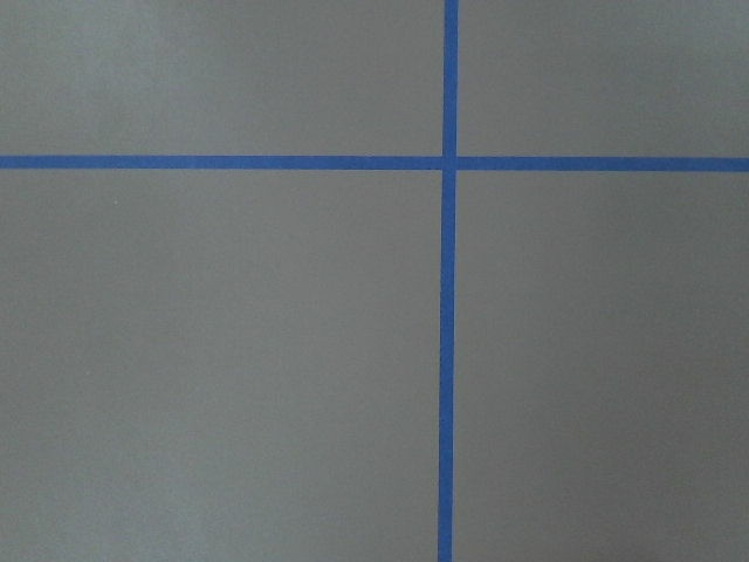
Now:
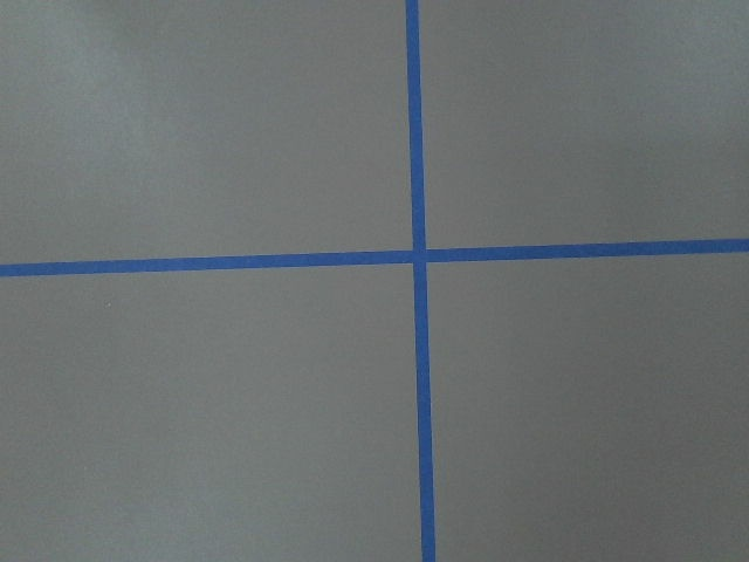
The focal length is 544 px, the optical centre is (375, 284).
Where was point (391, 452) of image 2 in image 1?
[411, 366]
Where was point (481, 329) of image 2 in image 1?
[511, 242]
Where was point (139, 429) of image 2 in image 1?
[145, 334]
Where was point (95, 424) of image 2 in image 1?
[98, 327]
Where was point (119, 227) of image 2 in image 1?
[130, 120]
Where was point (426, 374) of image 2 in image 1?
[451, 286]
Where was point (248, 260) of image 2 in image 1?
[267, 160]
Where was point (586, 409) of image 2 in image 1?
[616, 328]
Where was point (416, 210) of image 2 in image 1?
[447, 114]
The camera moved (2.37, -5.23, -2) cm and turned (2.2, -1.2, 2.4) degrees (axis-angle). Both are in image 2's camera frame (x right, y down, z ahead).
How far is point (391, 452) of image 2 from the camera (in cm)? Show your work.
In image 1: (411, 366)
Lens distortion: small
Without the rotation = (411, 366) rotated by (-2.2, 1.2, -2.4) degrees = (427, 386)
Parallax in y = 386 - 452 = -66 px
Pixels from centre = 386 - 284 = 102 px
Depth = (focal length × move down - pixels from centre × move ahead) / parallax = (544 × (-5.23) - 102 × (-2)) / (-66) = (-2845.12 - (-204)) / (-66) = -2641.12 / (-66) = 40.0 cm
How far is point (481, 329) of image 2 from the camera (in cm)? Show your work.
In image 1: (511, 242)
Lens distortion: small
Without the rotation = (511, 242) rotated by (-2.2, 1.2, -2.4) degrees = (521, 257)
Parallax in y = 257 - 329 = -72 px
Pixels from centre = 257 - 284 = -27 px
Depth = (focal length × move down - pixels from centre × move ahead) / parallax = (544 × (-5.23) - (-27) × (-2)) / (-72) = (-2845.12 - 54) / (-72) = -2899.12 / (-72) = 40.3 cm
